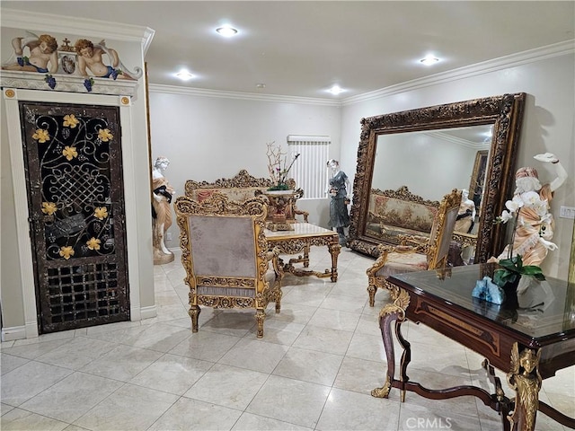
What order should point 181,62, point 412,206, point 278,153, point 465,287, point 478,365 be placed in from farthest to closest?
1. point 278,153
2. point 412,206
3. point 181,62
4. point 478,365
5. point 465,287

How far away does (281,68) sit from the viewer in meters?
4.31

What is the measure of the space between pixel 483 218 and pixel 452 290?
2.45m

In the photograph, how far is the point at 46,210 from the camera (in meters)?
2.89

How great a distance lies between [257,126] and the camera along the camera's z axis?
6109mm

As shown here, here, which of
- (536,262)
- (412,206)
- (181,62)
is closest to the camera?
(536,262)

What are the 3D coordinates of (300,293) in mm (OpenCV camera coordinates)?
(147, 878, 4062)

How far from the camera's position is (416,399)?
7.32 feet

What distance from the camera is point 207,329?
317 centimetres

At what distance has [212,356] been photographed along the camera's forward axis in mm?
2725

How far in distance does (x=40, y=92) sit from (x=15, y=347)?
1993 mm

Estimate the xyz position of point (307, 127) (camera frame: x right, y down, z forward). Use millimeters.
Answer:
(366, -1585, 6504)

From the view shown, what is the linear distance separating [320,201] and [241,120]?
6.87ft

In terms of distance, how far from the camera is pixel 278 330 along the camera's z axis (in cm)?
314

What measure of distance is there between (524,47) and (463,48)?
543 mm

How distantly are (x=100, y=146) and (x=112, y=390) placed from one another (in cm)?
189

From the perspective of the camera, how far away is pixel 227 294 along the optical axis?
9.80 feet

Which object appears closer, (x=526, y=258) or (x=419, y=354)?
(x=419, y=354)

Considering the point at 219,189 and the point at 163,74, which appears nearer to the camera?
the point at 163,74

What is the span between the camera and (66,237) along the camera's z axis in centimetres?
301

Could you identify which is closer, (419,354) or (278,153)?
(419,354)

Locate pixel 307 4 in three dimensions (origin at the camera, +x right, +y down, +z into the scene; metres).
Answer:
(0.14, -1.46, 2.48)

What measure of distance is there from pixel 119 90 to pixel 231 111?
3032 millimetres
